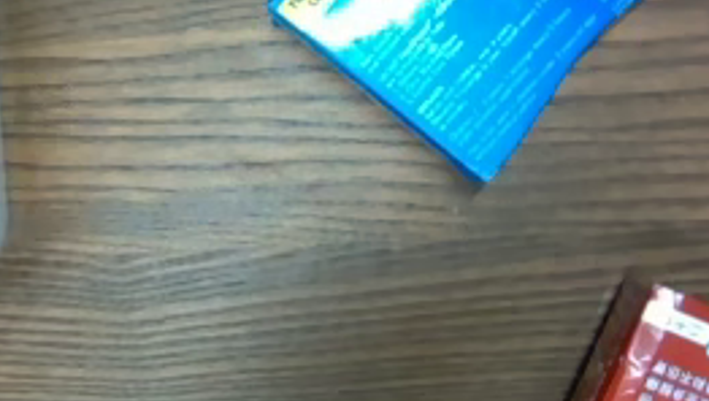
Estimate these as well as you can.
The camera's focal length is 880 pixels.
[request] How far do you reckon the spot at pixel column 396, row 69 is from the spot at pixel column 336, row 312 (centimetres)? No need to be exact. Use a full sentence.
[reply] The straight-line distance between the spot at pixel column 396, row 69 and the spot at pixel column 336, row 312 is 8 cm.
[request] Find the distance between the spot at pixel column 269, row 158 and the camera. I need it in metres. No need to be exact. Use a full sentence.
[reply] In this image, the depth of the spot at pixel column 269, row 158 is roughly 0.29 m.
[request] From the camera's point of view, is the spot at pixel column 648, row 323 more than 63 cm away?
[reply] No.
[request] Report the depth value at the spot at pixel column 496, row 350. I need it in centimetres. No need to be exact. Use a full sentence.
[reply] The spot at pixel column 496, row 350 sits 29 cm from the camera.
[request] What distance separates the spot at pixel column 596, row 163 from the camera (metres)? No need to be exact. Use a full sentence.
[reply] The spot at pixel column 596, row 163 appears at a camera distance of 0.29 m.
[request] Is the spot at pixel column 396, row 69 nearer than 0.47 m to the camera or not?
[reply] Yes.
